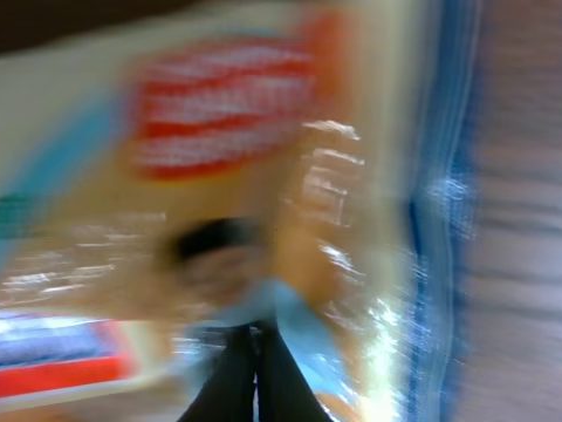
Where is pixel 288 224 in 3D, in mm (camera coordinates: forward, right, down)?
(88, 2, 3)

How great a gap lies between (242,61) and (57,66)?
44 millimetres

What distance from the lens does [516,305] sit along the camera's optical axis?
0.084 metres

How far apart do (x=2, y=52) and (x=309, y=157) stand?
0.076 m

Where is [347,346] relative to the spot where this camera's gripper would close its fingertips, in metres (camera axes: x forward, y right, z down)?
(0.001, 0.023, -0.001)

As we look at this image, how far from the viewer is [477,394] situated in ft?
0.322

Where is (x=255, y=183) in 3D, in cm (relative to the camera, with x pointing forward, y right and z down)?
(8.5, -0.6, -0.6)

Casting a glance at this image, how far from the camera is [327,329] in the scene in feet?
0.311

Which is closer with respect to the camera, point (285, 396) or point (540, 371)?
point (285, 396)

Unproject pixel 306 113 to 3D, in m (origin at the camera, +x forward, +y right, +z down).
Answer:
(0.079, 0.005, -0.020)

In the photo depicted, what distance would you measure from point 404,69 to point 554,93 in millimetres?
24

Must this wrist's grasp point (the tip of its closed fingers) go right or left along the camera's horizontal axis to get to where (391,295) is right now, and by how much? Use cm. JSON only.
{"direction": "right", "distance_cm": 3.2}

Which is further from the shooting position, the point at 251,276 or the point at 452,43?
the point at 251,276

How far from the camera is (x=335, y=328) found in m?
0.094

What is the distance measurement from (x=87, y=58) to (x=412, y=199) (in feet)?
0.253

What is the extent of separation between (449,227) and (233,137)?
0.049 meters

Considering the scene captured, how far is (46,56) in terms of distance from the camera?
83 millimetres

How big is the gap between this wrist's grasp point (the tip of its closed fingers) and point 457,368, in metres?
0.050

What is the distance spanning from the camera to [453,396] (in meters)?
0.100

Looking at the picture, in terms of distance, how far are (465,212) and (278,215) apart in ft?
0.127

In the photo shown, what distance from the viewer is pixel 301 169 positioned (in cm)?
8.3

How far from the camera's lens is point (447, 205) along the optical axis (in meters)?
0.078

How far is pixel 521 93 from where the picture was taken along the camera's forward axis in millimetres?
67
